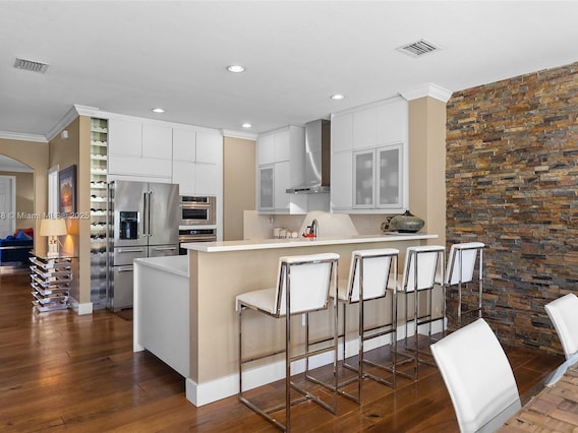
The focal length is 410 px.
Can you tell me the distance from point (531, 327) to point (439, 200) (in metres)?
1.48

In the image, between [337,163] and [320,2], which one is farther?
[337,163]

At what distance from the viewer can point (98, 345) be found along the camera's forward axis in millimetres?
3931

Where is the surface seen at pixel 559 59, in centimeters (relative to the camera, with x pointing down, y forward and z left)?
(-134, 351, -231)

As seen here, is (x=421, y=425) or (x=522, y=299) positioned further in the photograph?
(x=522, y=299)

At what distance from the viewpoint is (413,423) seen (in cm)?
251

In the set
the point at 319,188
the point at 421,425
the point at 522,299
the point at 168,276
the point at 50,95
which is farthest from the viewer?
the point at 319,188

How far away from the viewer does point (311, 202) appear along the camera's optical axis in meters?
6.27

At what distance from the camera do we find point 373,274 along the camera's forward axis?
2.91 meters

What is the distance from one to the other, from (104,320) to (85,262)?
2.84ft

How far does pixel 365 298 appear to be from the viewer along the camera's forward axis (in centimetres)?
291

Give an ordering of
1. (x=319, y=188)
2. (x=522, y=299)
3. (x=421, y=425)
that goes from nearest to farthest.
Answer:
(x=421, y=425), (x=522, y=299), (x=319, y=188)

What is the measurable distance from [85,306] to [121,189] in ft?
5.13

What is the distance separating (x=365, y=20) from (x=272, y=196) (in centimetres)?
389

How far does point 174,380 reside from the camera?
10.1 ft

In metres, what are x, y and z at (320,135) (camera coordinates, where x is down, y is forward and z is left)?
(-1.12, 5.65, -0.43)

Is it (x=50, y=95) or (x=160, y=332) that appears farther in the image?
(x=50, y=95)

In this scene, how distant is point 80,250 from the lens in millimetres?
5216

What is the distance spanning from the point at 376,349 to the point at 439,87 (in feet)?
8.89

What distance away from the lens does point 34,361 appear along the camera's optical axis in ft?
11.5

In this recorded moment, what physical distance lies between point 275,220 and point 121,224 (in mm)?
2591

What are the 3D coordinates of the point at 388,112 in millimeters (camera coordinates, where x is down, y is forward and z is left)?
(-1184, 4644, -1126)

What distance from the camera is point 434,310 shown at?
4.45 m
